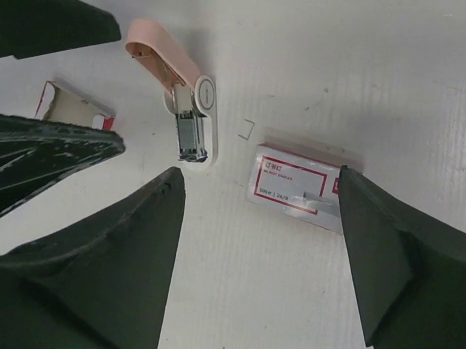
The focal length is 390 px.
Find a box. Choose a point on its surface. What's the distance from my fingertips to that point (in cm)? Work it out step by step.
Where the fingertips would meet: at (261, 175), depth ≈ 14.9 cm
Box: at (291, 183), depth ≈ 24.5 cm
Forward = object depth - fingertip depth = 24.5 - 14.9 = 9.6 cm
Right of the fingertips ≈ 1.8 cm
Down from the fingertips ≈ 1.7 cm
Straight-line distance = √(forward² + right² + down²) = √(9.6² + 1.8² + 1.7²) = 9.9 cm
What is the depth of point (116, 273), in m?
0.080
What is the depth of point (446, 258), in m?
0.065
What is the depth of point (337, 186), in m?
0.236
